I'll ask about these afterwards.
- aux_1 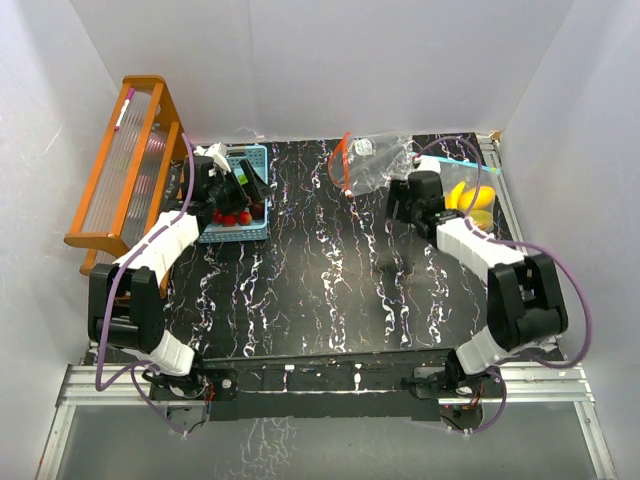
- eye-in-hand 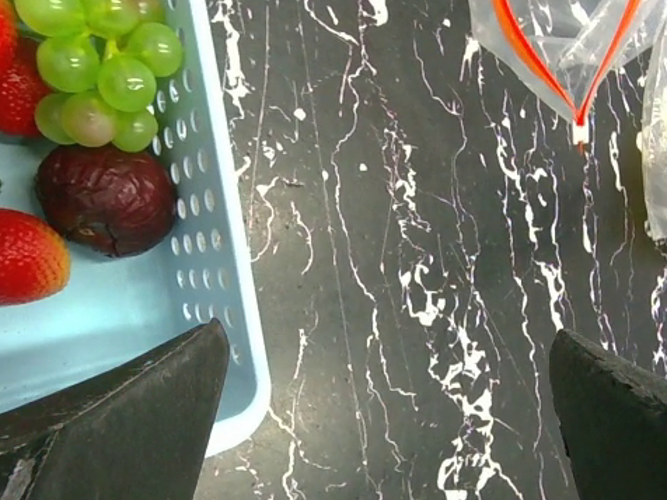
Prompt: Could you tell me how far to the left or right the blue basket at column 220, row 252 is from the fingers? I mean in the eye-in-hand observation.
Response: 0.062 m left

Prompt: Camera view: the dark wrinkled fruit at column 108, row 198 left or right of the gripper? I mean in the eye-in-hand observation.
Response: left

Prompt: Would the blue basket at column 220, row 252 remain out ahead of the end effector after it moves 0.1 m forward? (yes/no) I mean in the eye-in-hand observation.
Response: no

